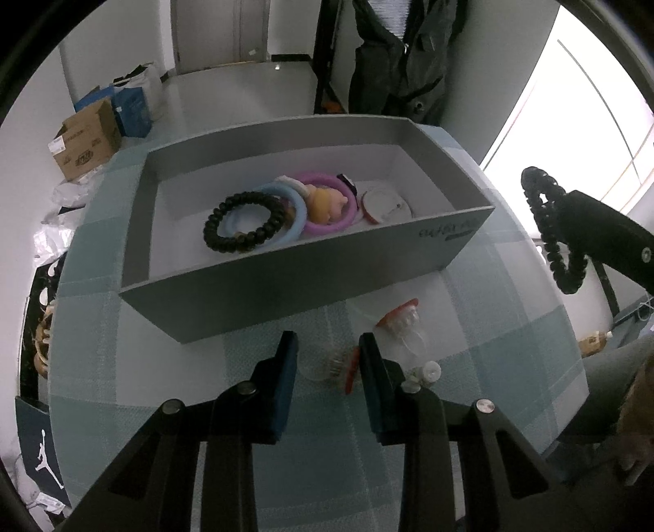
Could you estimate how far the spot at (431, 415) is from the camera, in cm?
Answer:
Roughly 5.9 centimetres from the viewpoint.
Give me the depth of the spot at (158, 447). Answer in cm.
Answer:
Roughly 4.6 centimetres.
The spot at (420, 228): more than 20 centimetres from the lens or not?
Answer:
No.
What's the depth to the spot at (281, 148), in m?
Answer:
That's 0.144 metres.
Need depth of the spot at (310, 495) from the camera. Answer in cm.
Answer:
The depth is 8.9 centimetres.
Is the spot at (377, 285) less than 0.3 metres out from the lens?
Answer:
Yes.
